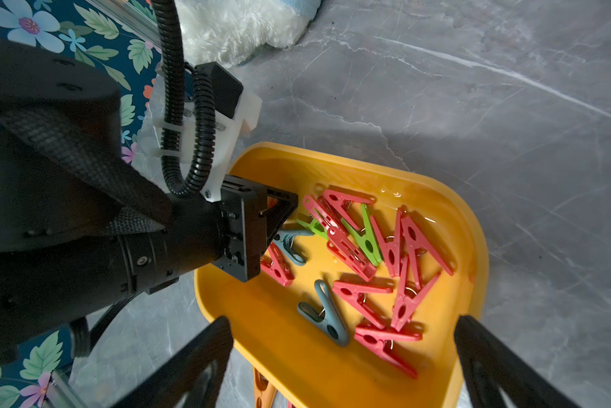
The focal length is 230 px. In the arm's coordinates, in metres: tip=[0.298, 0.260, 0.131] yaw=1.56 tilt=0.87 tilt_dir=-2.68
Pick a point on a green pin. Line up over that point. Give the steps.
Green pin: at (367, 241)
Going straight down, the gripper lands at: (401, 300)
Error right in the picture ≈ -0.028 m
Error up in the picture ≈ 0.045 m
Picture right, in the arm's axes = (cos(yaw), sin(yaw)) = (cos(1.56), sin(1.56)) = (0.011, 1.000)
Picture up, in the arm's axes = (-sin(yaw), cos(yaw)) = (-1.000, 0.011)
Move = error right × picture right + error up × picture up = -0.028 × (0.011, 1.000) + 0.045 × (-1.000, 0.011) = (-0.045, -0.028) m
New position = tip + move = (0.298, 0.260) + (-0.045, -0.028) = (0.253, 0.232) m
Distance to move = √((-0.045)² + (-0.028)²) = 0.053 m
Lined up to begin with (within 0.02 m)? 0.053 ≥ 0.02, so no
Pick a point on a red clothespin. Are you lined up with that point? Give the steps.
Red clothespin: at (351, 291)
Going straight down, the gripper lands at: (401, 300)
Error right in the picture ≈ -0.042 m
Error up in the picture ≈ 0.004 m
Picture right, in the arm's axes = (cos(yaw), sin(yaw)) = (cos(1.56), sin(1.56)) = (0.011, 1.000)
Picture up, in the arm's axes = (-sin(yaw), cos(yaw)) = (-1.000, 0.011)
Move = error right × picture right + error up × picture up = -0.042 × (0.011, 1.000) + 0.004 × (-1.000, 0.011) = (-0.004, -0.042) m
New position = tip + move = (0.298, 0.260) + (-0.004, -0.042) = (0.294, 0.218) m
Distance to move = √((-0.004)² + (-0.042)²) = 0.042 m
Lined up (within 0.02 m)? 0.042 ≥ 0.02, so no
